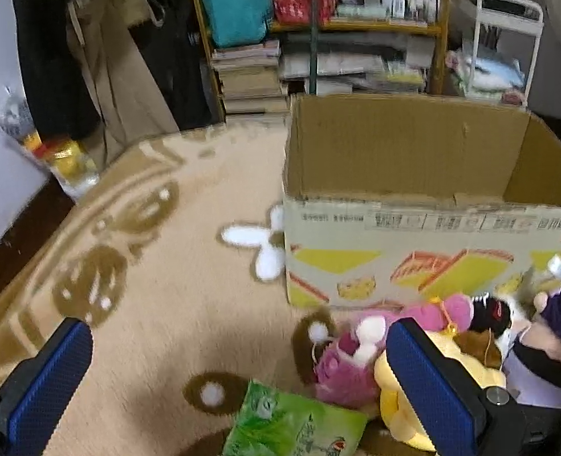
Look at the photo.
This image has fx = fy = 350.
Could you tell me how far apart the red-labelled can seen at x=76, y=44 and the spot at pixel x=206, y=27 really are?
I don't see the red-labelled can anywhere in the frame.

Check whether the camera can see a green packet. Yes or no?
Yes

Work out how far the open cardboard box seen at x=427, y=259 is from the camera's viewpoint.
Around 0.224 metres

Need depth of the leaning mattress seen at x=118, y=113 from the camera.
The camera can't see the leaning mattress from here.

